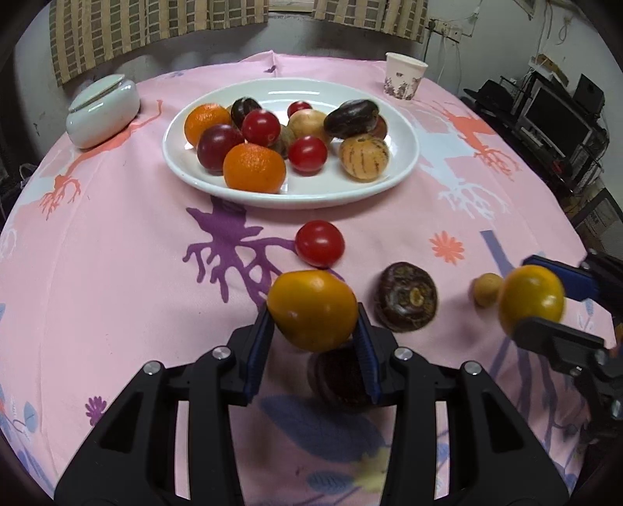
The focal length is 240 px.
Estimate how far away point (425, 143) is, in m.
0.26
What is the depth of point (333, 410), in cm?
10.7
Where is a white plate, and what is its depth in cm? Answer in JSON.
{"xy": [401, 129], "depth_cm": 22.7}
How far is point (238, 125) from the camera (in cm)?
19.9
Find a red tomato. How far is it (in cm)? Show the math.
Pixel: (319, 243)
Edges: (299, 230), (340, 258)
Span in pixels = √((340 - 299)² + (258 - 230)²) = 50 px
True span ≈ 3.0 cm
Distance = focal length × true span / span in pixels = 240 × 3.0 / 50 = 14.4 cm
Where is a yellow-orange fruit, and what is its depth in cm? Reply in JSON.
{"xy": [312, 310], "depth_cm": 9.4}
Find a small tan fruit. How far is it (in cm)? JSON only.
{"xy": [487, 289], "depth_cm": 13.9}
